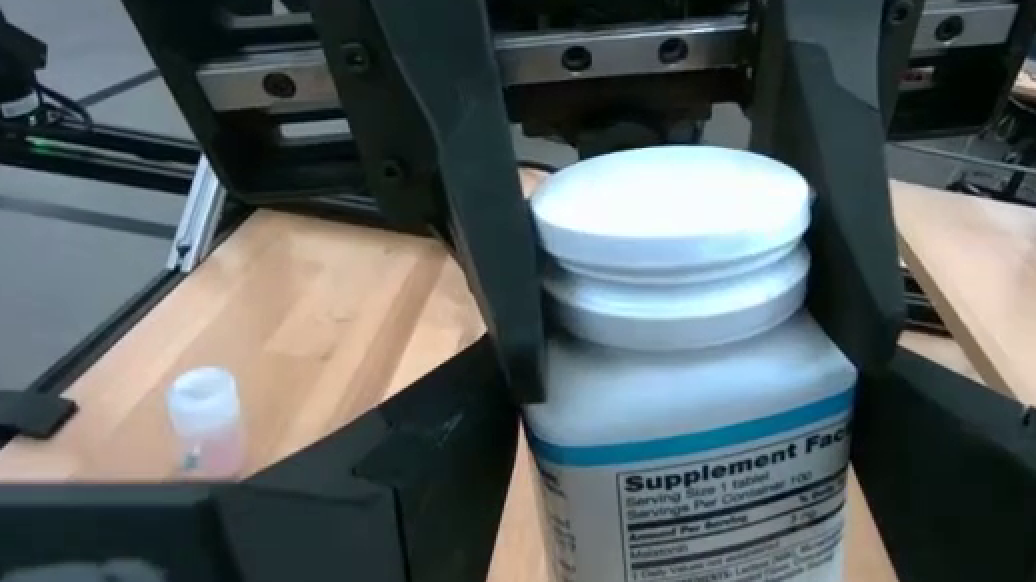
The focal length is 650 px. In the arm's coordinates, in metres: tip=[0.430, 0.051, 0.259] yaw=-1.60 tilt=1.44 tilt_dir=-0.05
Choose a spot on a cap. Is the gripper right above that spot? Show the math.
Cap: pixel (673, 221)
Where the gripper would land: (672, 349)
Gap right in the picture ~ -0.008 m
Gap up in the picture ~ -0.017 m, ignoring height (the point only appears above the landing spot because of the viewpoint)
Picture right, in the arm's axes = (cos(yaw), sin(yaw)) = (cos(-1.60), sin(-1.60)) = (-0.029, -1.000)
Picture up, in the arm's axes = (-sin(yaw), cos(yaw)) = (1.000, -0.029)
Move = gap right * picture right + gap up * picture up = -0.008 * (-0.029, -1.000) + (-0.017) * (1.000, -0.029) = (-0.017, 0.008) m
Goal = tip + move = (0.430, 0.051) + (-0.017, 0.008) = (0.413, 0.059) m
Length of the move = sqrt((-0.017)**2 + 0.008**2) = 0.019 m
Lined up (within 0.02 m)? 0.019 < 0.02, so yes
